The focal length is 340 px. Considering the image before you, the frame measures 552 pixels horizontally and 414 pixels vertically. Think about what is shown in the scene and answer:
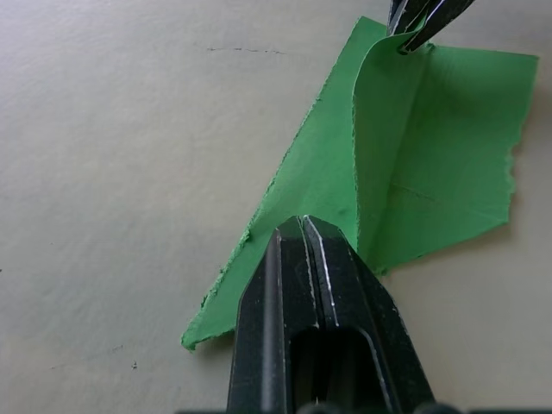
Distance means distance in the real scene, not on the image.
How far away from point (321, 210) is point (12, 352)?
0.093m

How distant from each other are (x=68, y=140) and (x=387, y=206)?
0.113m

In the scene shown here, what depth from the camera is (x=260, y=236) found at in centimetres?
10.4

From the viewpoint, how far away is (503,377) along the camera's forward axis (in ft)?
0.290

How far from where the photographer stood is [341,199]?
111 mm

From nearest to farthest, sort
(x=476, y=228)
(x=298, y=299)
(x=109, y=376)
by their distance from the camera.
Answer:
(x=298, y=299)
(x=109, y=376)
(x=476, y=228)

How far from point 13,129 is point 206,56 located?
0.076 m

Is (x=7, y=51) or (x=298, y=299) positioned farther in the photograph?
(x=7, y=51)

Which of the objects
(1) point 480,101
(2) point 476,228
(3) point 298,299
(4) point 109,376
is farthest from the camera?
(1) point 480,101

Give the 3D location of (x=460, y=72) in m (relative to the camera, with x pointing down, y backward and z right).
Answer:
(-0.055, -0.138, 0.076)

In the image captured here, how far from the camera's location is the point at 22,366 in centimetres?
8.5

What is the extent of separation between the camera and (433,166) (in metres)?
0.120

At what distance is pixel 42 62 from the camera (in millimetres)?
134

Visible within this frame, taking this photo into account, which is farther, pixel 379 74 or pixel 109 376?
pixel 379 74

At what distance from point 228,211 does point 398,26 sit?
9.1 cm

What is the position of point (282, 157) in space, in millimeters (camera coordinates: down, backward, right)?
(-17, -118, 2)

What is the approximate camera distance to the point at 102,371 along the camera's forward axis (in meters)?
0.084

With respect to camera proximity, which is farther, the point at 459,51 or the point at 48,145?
the point at 459,51

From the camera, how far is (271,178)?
0.375 feet

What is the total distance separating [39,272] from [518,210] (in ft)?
0.500

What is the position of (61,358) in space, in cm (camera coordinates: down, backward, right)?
(3.9, -8.6, -5.5)

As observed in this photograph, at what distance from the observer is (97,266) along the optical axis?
0.322 feet

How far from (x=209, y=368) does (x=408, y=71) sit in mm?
125
